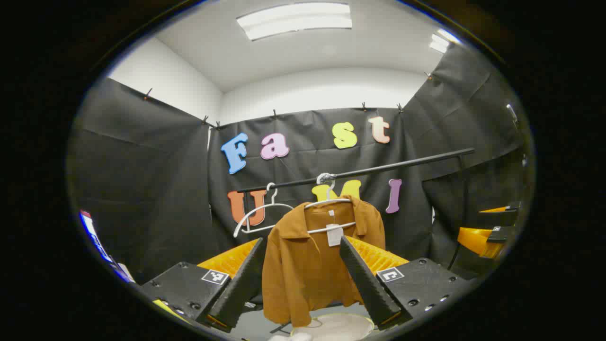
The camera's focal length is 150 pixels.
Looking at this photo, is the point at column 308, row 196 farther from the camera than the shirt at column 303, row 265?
yes
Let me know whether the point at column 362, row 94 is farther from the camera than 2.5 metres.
no
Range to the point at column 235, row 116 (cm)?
roughly 170.5 centimetres
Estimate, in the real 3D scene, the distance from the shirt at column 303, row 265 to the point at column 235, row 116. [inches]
roughly 78.1 inches
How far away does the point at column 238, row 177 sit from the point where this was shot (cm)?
roughly 102.8 centimetres
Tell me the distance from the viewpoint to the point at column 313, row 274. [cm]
roughly 32.6 centimetres
